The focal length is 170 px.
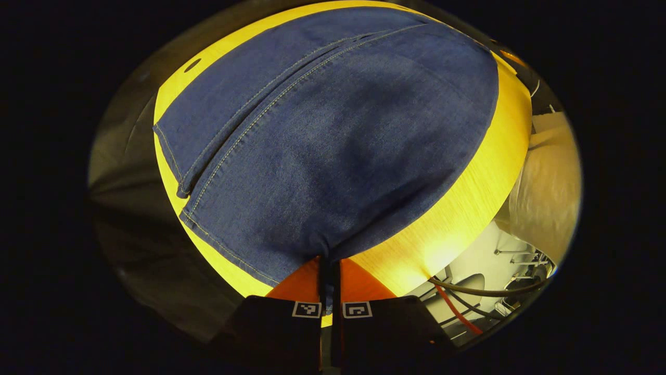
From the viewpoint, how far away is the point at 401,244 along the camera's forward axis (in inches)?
4.57

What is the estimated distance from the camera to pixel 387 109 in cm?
10.5

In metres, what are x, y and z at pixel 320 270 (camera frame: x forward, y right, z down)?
(0.103, -0.009, 0.063)

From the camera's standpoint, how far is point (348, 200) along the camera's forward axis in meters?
0.115

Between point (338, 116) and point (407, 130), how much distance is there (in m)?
0.051

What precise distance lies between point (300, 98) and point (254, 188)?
85 mm

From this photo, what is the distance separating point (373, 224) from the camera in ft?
0.378

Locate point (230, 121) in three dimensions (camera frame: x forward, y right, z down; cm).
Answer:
(11.0, -8.6, -6.7)

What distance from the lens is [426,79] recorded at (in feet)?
0.320

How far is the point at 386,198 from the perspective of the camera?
4.47 inches

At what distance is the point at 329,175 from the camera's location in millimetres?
113

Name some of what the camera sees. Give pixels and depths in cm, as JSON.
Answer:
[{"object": "jeans", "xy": [333, 151], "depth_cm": 11.0}, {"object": "yellow table", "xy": [463, 208], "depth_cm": 11.2}]

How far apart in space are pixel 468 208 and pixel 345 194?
0.369ft

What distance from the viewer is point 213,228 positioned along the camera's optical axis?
11.6cm

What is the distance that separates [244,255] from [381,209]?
4.81 inches
